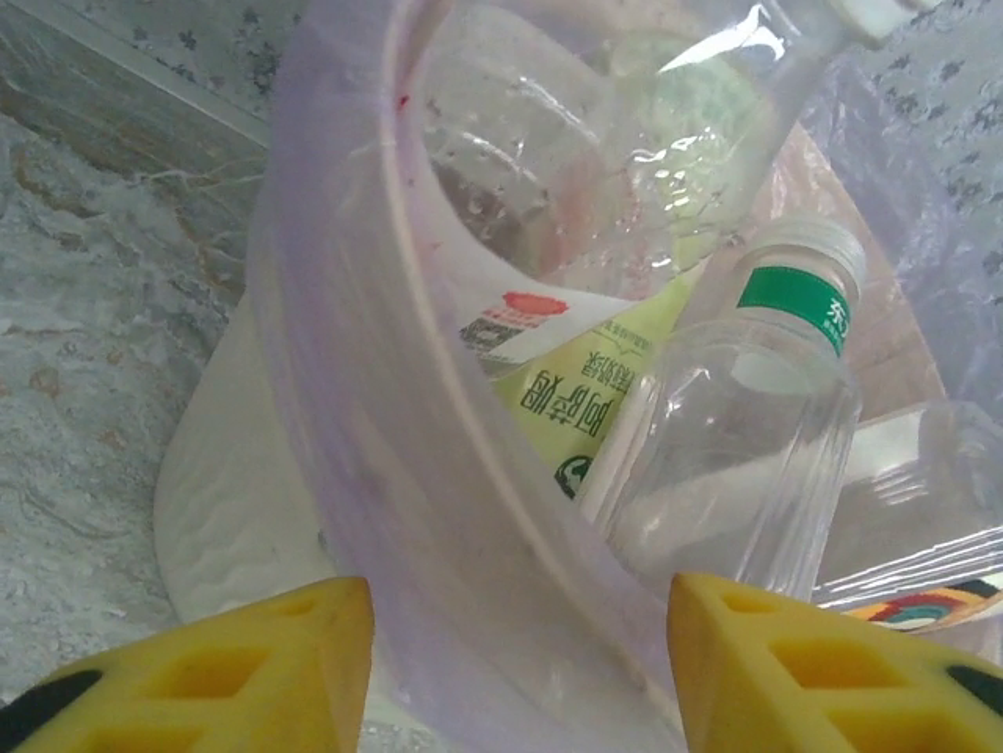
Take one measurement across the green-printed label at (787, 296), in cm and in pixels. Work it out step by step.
Actual size ≈ 3.3 cm
Edge pixels: (749, 278), (848, 325)
Size in pixels = √((848 - 749)² + (325 - 278)²) = 110 px
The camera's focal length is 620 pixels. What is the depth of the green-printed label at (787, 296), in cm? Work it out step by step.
Distance = focal length × actual size / size in pixels = 620 × 3.3 / 110 = 18.6 cm
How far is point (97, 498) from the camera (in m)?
0.309
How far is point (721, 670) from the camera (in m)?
0.071
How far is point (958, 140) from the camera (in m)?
0.449
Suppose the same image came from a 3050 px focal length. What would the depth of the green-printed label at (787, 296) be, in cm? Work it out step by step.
Distance = focal length × actual size / size in pixels = 3050 × 3.3 / 110 = 91.5 cm
